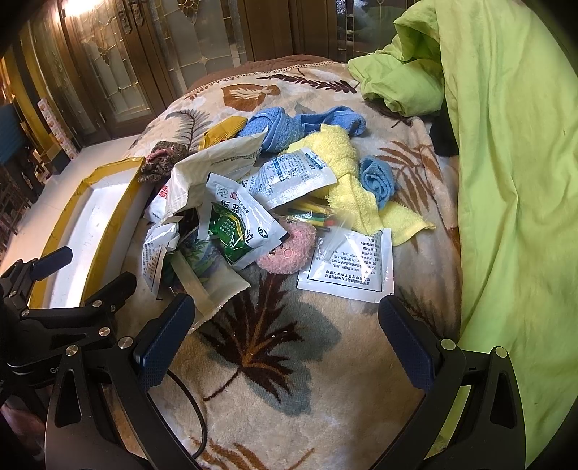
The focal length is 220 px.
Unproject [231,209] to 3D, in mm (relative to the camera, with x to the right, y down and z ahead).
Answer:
(-48, -24, 192)

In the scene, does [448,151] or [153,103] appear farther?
[153,103]

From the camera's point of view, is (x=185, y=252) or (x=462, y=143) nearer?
(x=462, y=143)

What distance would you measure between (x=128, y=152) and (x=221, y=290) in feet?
1.261

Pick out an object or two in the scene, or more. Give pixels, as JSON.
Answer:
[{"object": "thin black cable", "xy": [195, 409]}]

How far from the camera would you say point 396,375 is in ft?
0.458

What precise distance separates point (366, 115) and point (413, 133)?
0.083m

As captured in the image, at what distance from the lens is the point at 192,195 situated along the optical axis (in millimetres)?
166

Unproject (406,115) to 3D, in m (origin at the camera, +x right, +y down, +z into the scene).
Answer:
(0.188, -0.190, 0.275)

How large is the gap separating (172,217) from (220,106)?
0.282 m

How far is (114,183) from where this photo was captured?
0.904ft

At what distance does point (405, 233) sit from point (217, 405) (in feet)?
0.767

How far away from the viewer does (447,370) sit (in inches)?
1.97

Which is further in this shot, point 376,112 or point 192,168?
point 376,112

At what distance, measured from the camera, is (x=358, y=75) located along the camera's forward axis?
14.13 inches

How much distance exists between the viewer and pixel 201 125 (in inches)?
13.09

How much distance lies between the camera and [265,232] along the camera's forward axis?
17.2 cm

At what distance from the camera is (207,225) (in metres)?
0.202
